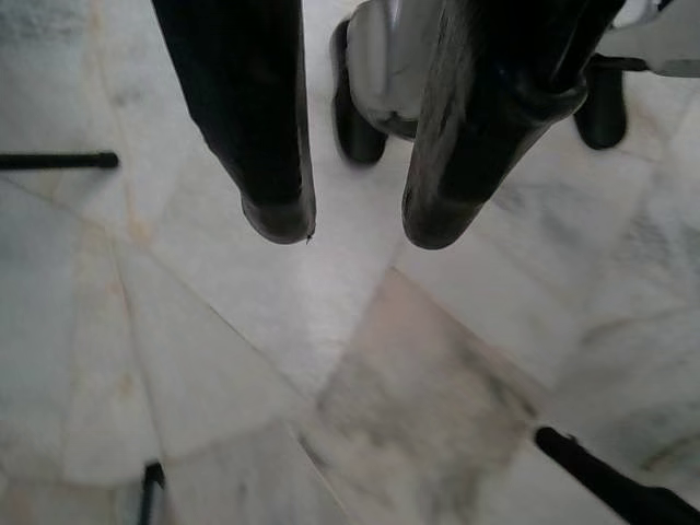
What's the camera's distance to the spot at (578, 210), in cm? 66.3 centimetres
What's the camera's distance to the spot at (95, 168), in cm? 61.8 centimetres
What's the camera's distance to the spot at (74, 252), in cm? 61.7 centimetres
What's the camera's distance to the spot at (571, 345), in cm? 66.3 centimetres
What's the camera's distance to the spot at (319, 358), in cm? 63.2 centimetres
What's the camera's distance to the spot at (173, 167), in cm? 62.3 centimetres
